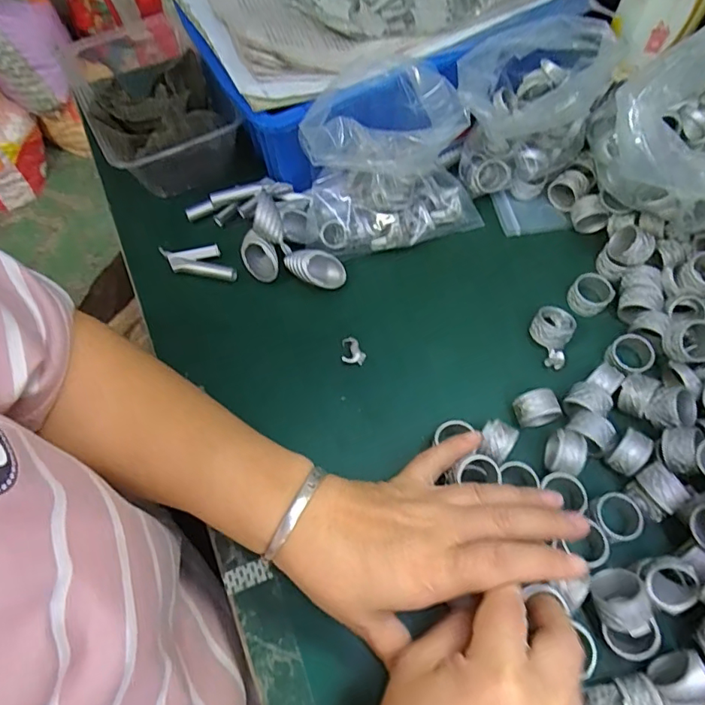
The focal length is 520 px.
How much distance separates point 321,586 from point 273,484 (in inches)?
2.15

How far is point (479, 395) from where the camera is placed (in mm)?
362

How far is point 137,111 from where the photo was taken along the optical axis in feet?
1.284

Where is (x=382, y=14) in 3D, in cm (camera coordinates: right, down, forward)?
(2.2, -24.7, 37.7)

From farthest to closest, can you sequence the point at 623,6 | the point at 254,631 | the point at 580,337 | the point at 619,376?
the point at 623,6, the point at 580,337, the point at 619,376, the point at 254,631

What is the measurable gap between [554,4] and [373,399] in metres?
0.327

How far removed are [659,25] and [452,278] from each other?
0.870 ft

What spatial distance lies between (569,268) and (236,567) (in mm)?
314

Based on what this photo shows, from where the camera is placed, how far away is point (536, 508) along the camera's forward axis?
279mm

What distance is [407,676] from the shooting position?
228mm

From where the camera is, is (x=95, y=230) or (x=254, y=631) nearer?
(x=254, y=631)

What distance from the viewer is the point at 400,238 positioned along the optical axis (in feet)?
1.309

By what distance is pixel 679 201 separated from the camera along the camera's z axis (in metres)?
0.337

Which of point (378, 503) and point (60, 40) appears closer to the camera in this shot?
point (378, 503)

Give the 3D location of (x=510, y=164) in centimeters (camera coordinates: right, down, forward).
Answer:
(12.6, -15.0, 41.2)

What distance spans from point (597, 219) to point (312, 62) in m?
0.251

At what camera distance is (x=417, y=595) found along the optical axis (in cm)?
25.0

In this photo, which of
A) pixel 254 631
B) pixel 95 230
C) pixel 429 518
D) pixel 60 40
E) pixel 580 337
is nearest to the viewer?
pixel 429 518

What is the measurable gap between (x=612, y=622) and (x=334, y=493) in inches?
6.34

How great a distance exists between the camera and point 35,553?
0.182 metres

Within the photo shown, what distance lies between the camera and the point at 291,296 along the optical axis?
394 mm

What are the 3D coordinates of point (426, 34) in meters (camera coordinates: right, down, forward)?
(0.056, -0.239, 0.387)

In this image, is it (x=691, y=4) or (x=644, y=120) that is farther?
(x=691, y=4)
